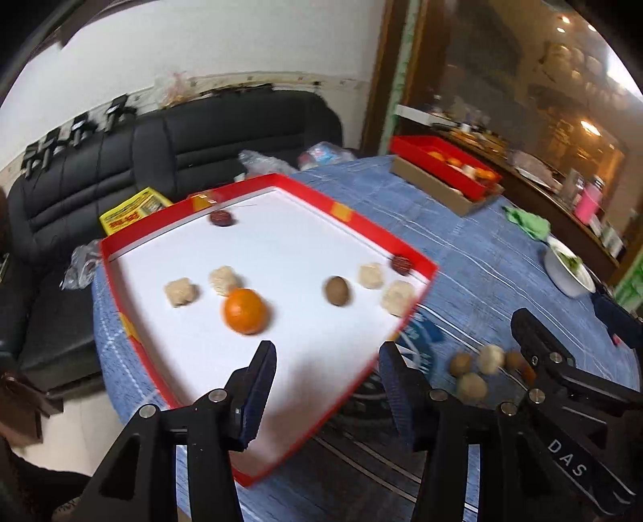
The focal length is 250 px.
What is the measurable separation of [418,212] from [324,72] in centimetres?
134.7

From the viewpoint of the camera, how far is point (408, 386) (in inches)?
3.15

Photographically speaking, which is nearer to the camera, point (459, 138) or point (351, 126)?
point (459, 138)

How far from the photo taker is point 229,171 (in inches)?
36.86

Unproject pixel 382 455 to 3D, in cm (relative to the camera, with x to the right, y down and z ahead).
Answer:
(4.1, 12.0, 14.1)

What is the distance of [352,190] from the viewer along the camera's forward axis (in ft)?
1.308

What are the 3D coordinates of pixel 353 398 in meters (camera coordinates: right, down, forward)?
(0.022, 0.086, 0.171)

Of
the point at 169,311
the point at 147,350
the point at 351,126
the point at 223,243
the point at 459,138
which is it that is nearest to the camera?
the point at 147,350

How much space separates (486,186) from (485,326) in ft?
1.202

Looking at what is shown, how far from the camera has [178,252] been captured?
22.8 cm

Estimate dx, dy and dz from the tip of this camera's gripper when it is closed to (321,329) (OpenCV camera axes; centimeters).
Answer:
(-0.2, 0.2, 6.8)

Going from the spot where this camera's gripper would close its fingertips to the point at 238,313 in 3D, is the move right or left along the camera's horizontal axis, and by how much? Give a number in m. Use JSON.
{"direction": "left", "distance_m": 0.059}

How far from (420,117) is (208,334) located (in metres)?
1.174

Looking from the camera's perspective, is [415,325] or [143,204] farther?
[143,204]

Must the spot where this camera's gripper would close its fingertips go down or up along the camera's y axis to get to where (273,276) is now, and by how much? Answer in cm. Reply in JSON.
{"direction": "up", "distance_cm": 4.2}

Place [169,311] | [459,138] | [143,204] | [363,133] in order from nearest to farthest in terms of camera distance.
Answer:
[169,311] → [143,204] → [459,138] → [363,133]

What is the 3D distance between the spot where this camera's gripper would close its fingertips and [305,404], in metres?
0.055

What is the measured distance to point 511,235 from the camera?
410 millimetres

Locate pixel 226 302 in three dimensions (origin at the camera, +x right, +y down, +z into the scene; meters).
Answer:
(-0.069, 0.012, 0.167)

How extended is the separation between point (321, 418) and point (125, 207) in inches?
38.25

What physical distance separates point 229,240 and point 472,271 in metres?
0.314

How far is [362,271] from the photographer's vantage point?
0.239 m

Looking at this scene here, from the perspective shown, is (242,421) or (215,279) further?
(215,279)

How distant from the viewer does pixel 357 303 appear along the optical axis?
22.5 centimetres

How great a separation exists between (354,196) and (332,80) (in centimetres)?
134.1

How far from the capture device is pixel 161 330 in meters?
0.166

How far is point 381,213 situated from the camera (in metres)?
0.363
